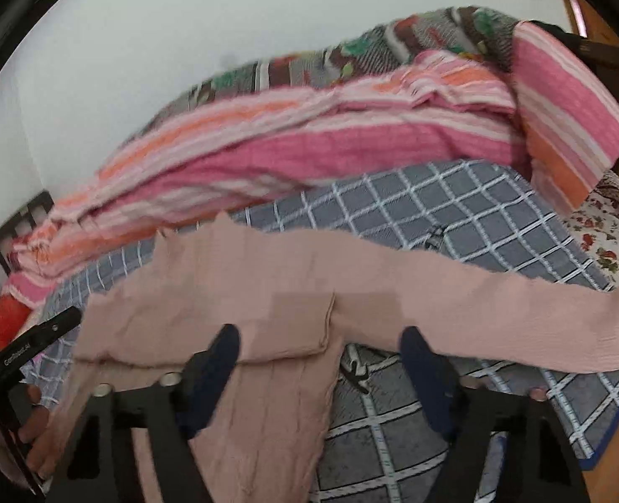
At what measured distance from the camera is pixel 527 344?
0.395 ft

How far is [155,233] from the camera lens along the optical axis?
1.390ft

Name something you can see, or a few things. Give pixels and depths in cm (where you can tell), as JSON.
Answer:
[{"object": "floral sheet", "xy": [617, 249]}, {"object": "patterned quilt", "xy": [357, 52], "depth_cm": 37.8}]

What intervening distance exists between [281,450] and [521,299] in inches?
8.07

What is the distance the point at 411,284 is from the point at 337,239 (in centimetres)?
10.2

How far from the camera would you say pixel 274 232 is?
0.339 meters

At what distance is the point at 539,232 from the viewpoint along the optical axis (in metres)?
0.200

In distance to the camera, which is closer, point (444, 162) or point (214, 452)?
point (214, 452)

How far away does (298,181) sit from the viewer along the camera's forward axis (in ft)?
1.164

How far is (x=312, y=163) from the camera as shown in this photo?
1.131 feet

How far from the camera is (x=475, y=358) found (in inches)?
5.23

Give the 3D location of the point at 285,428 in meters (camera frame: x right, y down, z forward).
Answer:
(-0.016, 0.107, 0.130)

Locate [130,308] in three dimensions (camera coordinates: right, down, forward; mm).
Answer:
(-244, 74, 285)

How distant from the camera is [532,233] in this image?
20.4 centimetres

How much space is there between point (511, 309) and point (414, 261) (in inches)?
3.89

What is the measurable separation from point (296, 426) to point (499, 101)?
46.0 centimetres

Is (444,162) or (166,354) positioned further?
(444,162)

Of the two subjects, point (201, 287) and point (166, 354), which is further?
point (201, 287)
